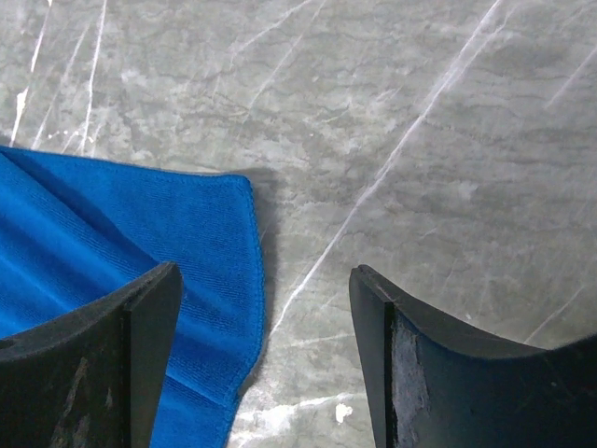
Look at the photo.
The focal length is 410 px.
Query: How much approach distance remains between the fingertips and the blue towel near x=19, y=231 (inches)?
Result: 3.2 inches
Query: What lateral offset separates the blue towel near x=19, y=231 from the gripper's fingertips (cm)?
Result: 16.4 centimeters left
